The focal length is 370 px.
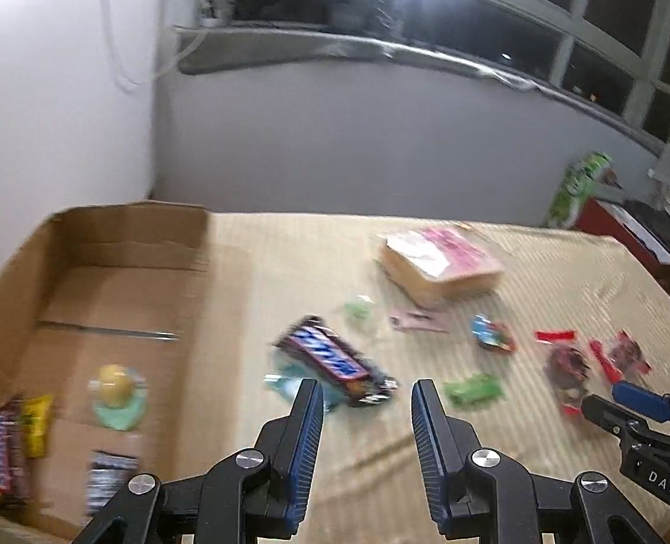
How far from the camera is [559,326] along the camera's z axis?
12.55 inches

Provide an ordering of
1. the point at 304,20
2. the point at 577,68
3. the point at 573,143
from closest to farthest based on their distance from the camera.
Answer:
the point at 573,143
the point at 304,20
the point at 577,68

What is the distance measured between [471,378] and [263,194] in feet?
2.33

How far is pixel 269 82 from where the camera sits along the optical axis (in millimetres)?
683

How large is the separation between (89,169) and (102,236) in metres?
0.21

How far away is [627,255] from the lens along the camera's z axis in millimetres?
463

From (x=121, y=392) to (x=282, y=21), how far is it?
58.12 inches

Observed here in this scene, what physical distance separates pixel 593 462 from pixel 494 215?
904 millimetres

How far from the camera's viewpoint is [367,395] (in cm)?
22.9

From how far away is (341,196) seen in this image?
89.2cm

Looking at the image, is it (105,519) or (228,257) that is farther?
(228,257)

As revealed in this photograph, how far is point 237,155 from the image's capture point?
77.9 cm

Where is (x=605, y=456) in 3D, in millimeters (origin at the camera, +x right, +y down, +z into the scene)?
(210, 143, 199)

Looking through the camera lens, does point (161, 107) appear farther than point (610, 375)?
Yes

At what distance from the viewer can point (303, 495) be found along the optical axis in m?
0.07

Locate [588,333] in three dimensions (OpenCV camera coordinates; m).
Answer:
(0.267, 0.062, 0.314)

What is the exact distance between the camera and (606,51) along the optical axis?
4.210ft

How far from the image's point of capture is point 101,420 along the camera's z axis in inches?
7.38

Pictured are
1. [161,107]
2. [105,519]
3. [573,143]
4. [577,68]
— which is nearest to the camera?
[105,519]

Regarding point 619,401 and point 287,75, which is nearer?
point 619,401

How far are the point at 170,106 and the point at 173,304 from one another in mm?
597

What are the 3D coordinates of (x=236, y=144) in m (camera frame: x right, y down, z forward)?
(-0.224, -0.287, 0.762)

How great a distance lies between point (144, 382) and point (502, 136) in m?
0.93
